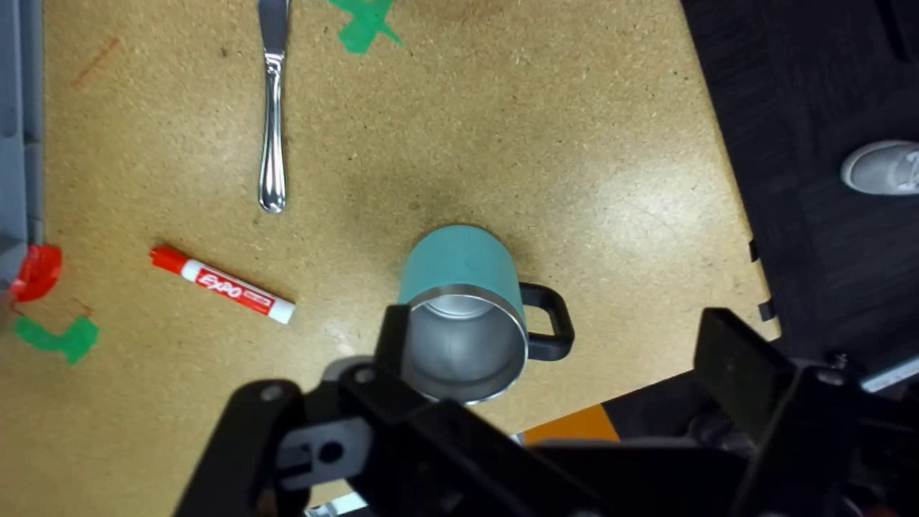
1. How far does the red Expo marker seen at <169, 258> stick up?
roughly 1.9 cm
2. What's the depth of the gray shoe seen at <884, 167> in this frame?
roughly 113.4 cm
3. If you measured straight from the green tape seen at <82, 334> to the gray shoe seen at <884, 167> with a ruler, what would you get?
roughly 144.6 cm
